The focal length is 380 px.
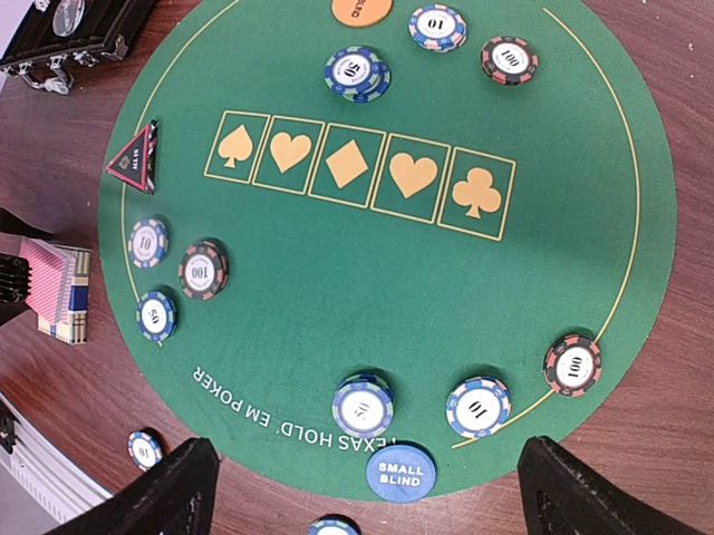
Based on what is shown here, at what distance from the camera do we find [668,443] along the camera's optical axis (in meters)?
0.203

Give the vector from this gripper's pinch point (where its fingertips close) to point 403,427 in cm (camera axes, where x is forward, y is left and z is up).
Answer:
(14.7, -2.6, -5.5)

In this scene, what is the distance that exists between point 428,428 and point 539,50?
287mm

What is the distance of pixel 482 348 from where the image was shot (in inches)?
9.19

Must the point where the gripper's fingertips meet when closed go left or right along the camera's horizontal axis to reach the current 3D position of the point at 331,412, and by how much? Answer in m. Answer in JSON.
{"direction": "left", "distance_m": 0.023}

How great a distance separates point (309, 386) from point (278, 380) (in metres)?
0.023

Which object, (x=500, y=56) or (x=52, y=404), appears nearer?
(x=500, y=56)

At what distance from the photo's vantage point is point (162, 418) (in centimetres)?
27.5

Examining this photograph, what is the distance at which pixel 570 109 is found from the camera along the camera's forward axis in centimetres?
22.8

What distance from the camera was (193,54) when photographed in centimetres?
28.6

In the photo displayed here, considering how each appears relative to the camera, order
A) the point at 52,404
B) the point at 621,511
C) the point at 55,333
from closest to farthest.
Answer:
1. the point at 621,511
2. the point at 55,333
3. the point at 52,404

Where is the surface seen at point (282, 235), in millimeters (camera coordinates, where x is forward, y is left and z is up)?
(260, 56, 20)

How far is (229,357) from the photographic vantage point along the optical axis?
0.264 m

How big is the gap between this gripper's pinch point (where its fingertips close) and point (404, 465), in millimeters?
166

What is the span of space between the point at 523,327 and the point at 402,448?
0.376 feet

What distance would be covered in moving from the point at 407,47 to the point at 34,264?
1.269 ft

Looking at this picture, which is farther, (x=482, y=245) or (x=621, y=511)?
(x=482, y=245)

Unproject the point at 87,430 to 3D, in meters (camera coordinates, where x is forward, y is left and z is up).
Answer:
(0.293, 0.284, -0.171)

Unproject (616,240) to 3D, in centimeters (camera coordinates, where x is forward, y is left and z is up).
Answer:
(22.0, -17.4, 1.7)

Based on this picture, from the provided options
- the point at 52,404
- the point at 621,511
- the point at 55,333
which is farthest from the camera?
the point at 52,404

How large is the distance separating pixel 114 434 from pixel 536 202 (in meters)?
0.413

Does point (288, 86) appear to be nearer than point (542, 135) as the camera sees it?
No

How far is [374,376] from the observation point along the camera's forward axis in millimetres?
241

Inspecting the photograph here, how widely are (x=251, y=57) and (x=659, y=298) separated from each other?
0.367m

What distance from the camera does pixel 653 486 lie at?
203mm

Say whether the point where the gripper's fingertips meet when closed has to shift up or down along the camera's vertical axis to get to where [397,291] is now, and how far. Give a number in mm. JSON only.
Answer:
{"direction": "up", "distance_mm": 37}

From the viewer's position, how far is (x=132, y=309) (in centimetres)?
28.2
